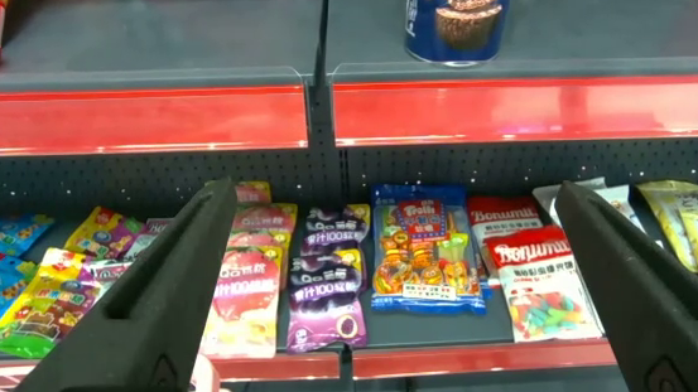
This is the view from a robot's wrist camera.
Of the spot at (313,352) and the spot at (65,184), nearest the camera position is the spot at (313,352).
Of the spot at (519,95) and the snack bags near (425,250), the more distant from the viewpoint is the snack bags near (425,250).
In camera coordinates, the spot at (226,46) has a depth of 295 mm.
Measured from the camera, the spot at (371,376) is 562 mm away.
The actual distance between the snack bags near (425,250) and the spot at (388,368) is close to 182 mm.
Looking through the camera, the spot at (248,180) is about 719 mm away.
